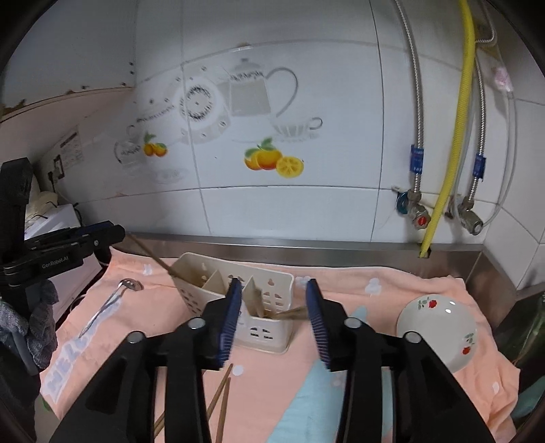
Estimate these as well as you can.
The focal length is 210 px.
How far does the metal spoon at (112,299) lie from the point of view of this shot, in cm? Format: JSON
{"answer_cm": 40.3}

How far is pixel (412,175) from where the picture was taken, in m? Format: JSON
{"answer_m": 0.290}

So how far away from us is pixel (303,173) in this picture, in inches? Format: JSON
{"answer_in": 13.3}

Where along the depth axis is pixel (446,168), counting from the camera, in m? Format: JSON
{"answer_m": 0.262}

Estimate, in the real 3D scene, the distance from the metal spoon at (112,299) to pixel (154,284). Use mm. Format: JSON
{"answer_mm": 131}

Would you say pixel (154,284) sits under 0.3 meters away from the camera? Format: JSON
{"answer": false}

